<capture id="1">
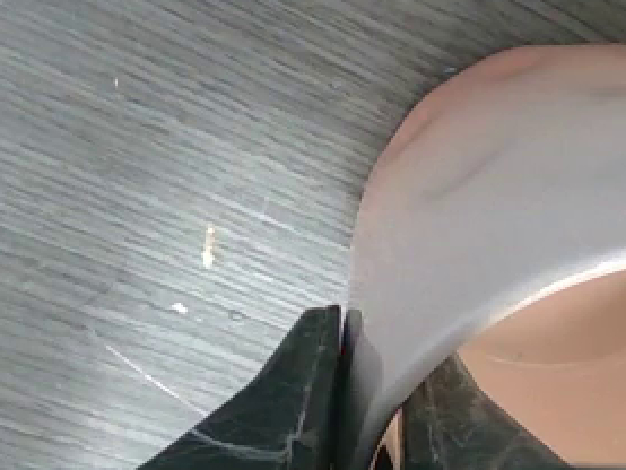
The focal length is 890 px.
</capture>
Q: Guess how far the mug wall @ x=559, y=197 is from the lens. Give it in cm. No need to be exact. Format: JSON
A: {"result_cm": 11}
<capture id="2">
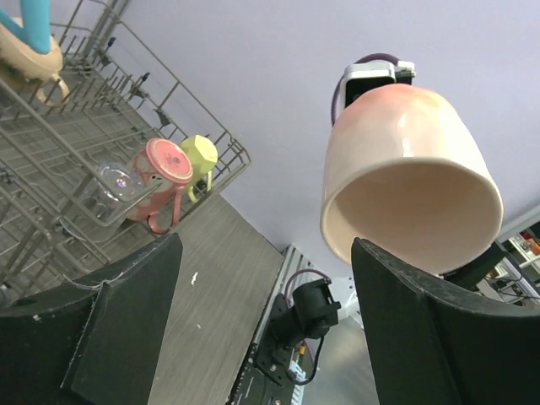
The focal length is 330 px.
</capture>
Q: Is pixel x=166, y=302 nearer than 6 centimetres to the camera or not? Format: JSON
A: {"result": false}
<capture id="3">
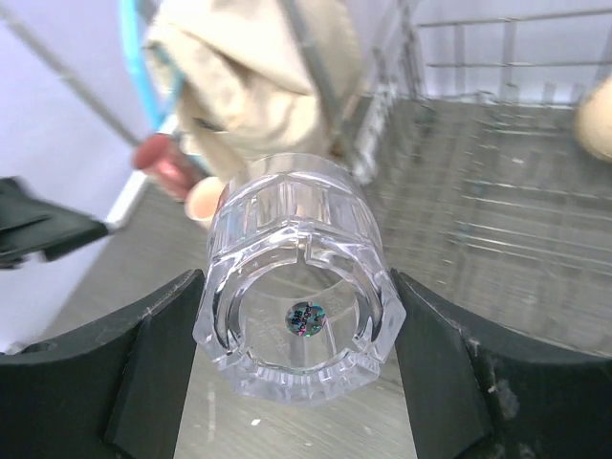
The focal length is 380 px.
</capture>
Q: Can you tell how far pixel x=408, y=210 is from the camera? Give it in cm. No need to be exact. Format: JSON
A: {"result_cm": 56}
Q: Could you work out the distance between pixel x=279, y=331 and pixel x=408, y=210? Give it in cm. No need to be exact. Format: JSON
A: {"result_cm": 47}
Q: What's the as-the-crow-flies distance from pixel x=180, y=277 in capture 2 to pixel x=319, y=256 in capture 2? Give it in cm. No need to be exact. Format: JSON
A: {"result_cm": 46}
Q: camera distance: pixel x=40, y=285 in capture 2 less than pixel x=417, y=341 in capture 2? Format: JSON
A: {"result": false}
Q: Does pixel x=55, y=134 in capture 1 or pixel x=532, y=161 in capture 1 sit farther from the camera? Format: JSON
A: {"result": "pixel x=55, y=134 in capture 1"}
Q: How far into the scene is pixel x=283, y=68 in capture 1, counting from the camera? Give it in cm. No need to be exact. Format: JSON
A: {"result_cm": 17}
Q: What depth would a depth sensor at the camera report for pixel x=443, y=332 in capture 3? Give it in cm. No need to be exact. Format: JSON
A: {"result_cm": 9}
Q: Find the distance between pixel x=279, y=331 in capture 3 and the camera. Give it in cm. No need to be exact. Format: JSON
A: {"result_cm": 13}
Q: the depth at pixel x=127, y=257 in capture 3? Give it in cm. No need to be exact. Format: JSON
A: {"result_cm": 75}
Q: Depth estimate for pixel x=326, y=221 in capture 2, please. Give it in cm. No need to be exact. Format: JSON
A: {"result_cm": 17}
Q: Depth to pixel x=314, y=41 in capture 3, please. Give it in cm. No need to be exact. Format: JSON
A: {"result_cm": 43}
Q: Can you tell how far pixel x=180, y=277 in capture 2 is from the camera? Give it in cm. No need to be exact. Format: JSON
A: {"result_cm": 58}
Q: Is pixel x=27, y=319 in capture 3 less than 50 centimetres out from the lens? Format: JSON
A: {"result": false}
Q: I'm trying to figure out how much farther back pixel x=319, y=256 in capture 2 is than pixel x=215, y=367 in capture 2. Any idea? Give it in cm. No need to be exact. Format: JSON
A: {"result_cm": 42}
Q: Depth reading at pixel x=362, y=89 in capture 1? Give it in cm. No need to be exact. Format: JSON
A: {"result_cm": 17}
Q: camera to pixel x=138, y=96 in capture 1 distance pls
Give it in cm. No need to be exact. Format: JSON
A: {"result_cm": 17}
